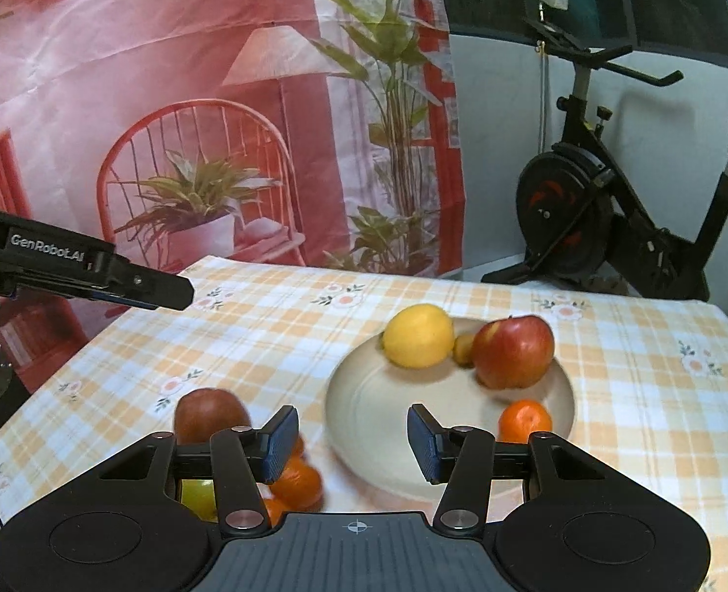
- What depth does the camera see the beige plate near column 370, row 406 at?
1. 60.0 cm 2. 28.8 cm
- 2
- Which object, the exercise bike near column 590, row 219 or the lemon near column 418, row 333, has more distance to the camera?
1. the exercise bike 2. the lemon
- 1
- What's the z-distance of the printed curtain near column 222, row 131 from the camera?
1. 62.4 cm 2. 37.6 cm
- 1
- How far away from the viewer does the orange mandarin near column 298, row 483 sit?
1. 40.0 cm 2. 10.4 cm 3. 20.4 cm
- 3
- Camera-wise, the small brownish fruit near column 463, row 349 or the yellow-green fruit near column 198, row 496, which is closer?
1. the small brownish fruit 2. the yellow-green fruit
- 2
- How far away from the viewer does the table near column 614, row 376 sit?
1. 7.0 cm 2. 27.6 cm 3. 13.9 cm
- 2
